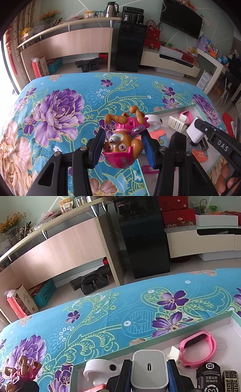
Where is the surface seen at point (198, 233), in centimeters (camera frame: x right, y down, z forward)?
(62.7, -54.8, 112.8)

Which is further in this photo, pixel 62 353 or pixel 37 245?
pixel 37 245

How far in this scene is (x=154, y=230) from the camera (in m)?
1.12

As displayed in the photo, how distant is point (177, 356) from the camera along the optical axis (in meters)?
0.18

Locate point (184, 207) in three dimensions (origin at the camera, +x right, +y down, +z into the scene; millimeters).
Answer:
(525, -826, 1177)

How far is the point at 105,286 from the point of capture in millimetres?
1371

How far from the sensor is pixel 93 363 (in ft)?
0.66

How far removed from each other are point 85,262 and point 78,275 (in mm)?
304

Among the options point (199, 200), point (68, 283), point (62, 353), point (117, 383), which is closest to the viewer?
point (117, 383)

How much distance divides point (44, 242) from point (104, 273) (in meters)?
0.71

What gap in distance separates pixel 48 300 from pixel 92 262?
64.8cm

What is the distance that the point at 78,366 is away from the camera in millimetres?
233

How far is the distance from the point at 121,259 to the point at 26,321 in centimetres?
109.4

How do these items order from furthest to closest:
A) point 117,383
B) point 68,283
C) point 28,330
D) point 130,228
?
point 68,283
point 130,228
point 28,330
point 117,383

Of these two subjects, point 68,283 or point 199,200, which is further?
point 68,283

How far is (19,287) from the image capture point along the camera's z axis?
132.5 cm

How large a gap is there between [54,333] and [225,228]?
1464 mm

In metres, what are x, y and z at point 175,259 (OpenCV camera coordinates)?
(0.506, -0.343, 1.369)

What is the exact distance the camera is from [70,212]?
31.96 inches

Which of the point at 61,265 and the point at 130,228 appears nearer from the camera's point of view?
the point at 130,228

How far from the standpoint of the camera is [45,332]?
38.6cm

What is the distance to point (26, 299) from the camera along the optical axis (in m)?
1.37

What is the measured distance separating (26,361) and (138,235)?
116.8cm
